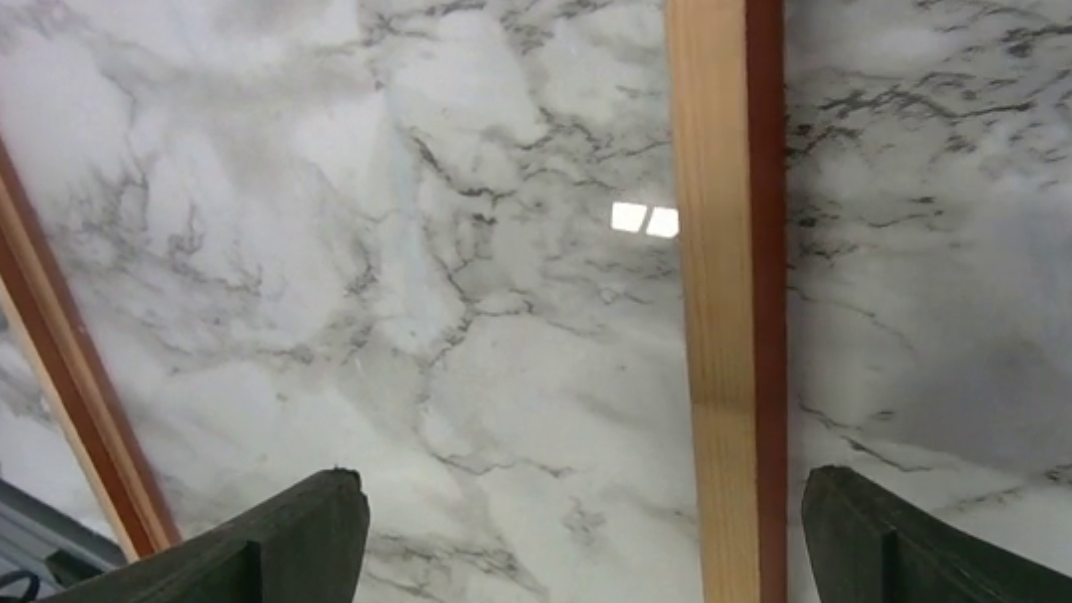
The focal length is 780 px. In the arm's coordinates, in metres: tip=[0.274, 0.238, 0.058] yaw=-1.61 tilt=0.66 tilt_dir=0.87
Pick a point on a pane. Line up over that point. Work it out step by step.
Pane: at (329, 146)
Going straight down, the gripper lands at: (688, 391)
Error right in the picture ≈ -0.107 m
Error up in the picture ≈ 0.047 m
Picture right, in the arm's axes = (cos(yaw), sin(yaw)) = (cos(-1.61), sin(-1.61)) = (-0.039, -0.999)
Picture up, in the arm's axes = (-sin(yaw), cos(yaw)) = (0.999, -0.039)
Move = error right · picture right + error up · picture up = -0.107 · (-0.039, -0.999) + 0.047 · (0.999, -0.039) = (0.051, 0.105) m
Target = tip + move = (0.274, 0.238) + (0.051, 0.105) = (0.325, 0.343) m
Length of the move = √(0.051² + 0.105²) = 0.117 m
Lined up already (within 0.02 m)? 0.117 ≥ 0.02, so no
